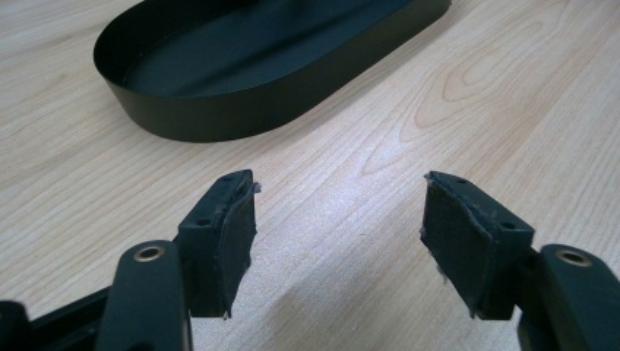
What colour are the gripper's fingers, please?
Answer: The gripper's fingers are black.
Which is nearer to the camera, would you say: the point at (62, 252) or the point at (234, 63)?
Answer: The point at (62, 252)
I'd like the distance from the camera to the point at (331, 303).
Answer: 4.7 inches
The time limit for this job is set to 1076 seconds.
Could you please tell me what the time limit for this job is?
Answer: 1076 seconds
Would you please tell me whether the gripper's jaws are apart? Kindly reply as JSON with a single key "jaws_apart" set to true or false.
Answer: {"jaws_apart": true}
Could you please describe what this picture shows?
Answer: A black tray with rounded ends sits on a light wood-grain surface, with the two dark jaws of an open gripper in the foreground.
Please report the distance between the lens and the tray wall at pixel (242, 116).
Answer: 6.5 inches
